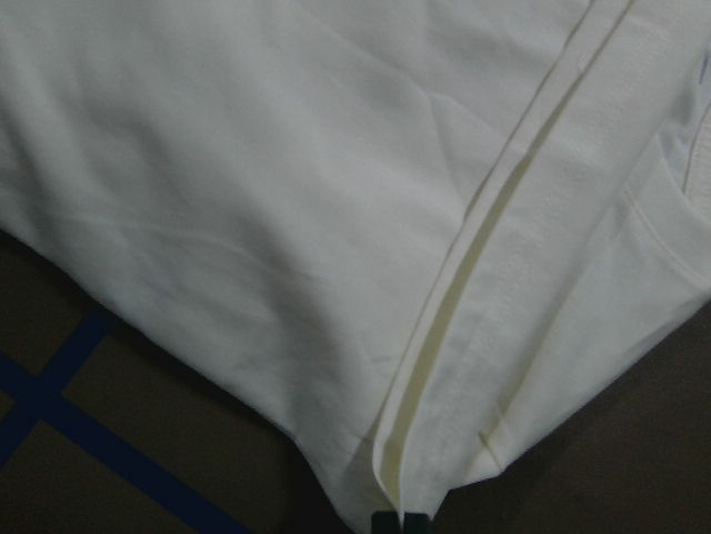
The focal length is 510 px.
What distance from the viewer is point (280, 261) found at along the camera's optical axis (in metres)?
0.177

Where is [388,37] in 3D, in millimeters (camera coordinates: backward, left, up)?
(-209, -13, 93)

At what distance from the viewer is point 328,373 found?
0.580 ft

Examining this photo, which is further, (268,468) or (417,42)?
(417,42)

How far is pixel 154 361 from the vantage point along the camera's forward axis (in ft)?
0.609

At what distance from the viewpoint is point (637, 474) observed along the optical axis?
19.4 cm

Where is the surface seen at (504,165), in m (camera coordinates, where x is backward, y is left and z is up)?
(-0.204, -0.059, 0.040)

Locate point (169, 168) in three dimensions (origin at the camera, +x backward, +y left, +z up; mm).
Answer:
(-177, 65, 33)

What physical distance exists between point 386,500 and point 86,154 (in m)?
0.153

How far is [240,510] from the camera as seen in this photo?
0.181m

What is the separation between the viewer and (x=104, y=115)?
176mm

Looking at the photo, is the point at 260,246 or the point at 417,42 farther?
the point at 417,42

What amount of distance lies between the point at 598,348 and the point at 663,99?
0.363 feet

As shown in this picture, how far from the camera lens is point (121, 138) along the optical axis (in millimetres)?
176

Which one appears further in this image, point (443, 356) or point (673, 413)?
point (673, 413)

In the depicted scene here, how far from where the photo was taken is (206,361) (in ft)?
0.582

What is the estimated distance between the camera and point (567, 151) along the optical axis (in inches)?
8.09

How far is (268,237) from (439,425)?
0.284 feet

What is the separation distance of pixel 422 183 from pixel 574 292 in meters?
0.073

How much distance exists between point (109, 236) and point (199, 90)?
60mm

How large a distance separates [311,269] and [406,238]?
38 millimetres
